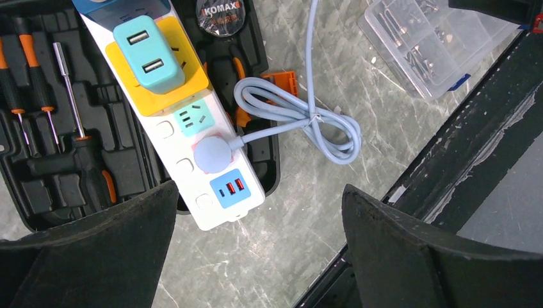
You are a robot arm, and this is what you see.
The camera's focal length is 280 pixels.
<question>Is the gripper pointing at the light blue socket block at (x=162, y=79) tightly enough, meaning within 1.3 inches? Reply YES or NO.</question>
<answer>NO</answer>
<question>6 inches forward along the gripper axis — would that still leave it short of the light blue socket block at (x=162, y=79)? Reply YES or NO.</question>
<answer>NO</answer>
